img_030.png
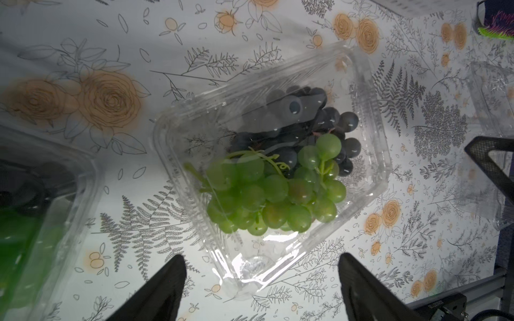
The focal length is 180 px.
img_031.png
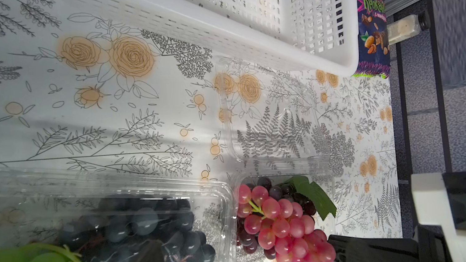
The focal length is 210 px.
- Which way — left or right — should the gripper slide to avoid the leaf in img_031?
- right
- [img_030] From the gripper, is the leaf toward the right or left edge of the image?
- left
